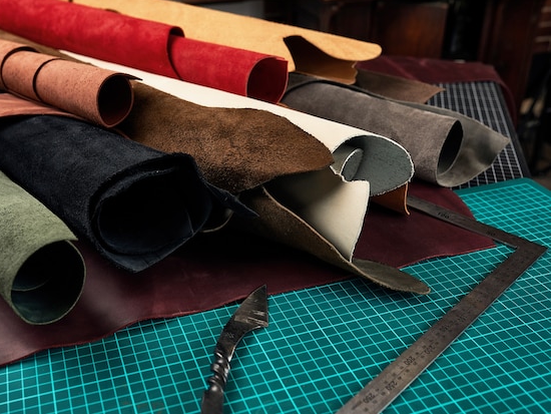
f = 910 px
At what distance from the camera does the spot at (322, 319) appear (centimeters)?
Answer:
75.7 centimeters.
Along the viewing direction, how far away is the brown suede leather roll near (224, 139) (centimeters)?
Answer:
81.1 centimeters.
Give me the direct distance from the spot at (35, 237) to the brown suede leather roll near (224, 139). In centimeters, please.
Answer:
20.2 centimeters.
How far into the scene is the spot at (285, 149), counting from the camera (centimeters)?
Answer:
78.9 centimeters.
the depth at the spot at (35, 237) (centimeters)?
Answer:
69.4 centimeters.
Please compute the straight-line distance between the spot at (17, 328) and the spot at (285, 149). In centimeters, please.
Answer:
26.9 centimeters.
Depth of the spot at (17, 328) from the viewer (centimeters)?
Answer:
74.6 centimeters.
